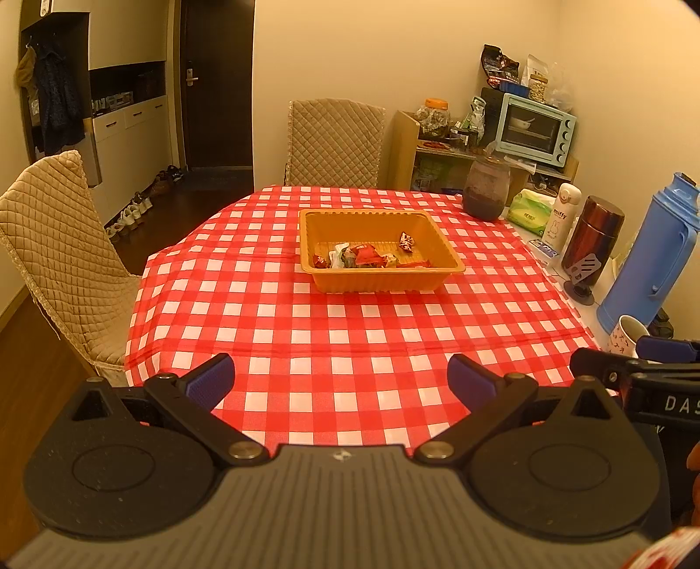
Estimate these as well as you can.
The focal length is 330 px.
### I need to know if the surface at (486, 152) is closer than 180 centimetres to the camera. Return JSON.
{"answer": true}

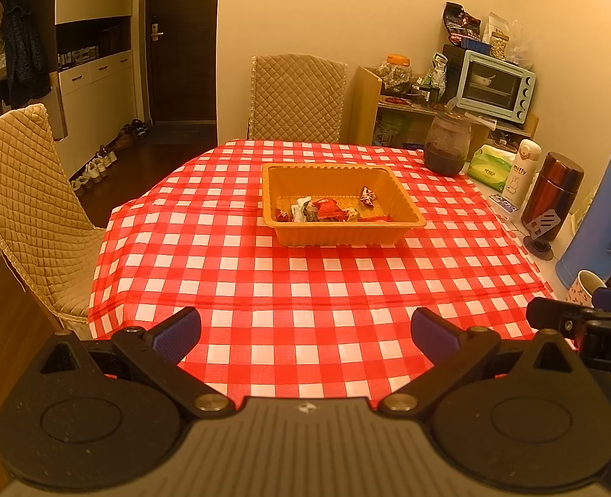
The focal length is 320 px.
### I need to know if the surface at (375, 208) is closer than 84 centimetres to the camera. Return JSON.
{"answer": true}

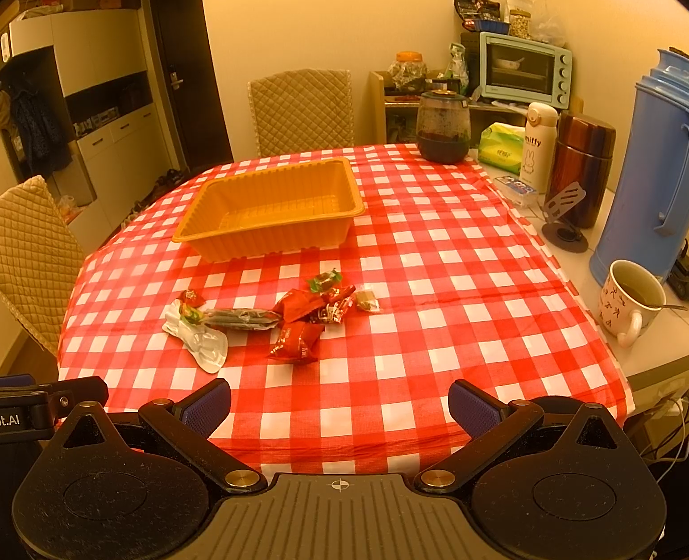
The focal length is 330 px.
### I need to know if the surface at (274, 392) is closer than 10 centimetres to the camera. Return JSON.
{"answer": false}

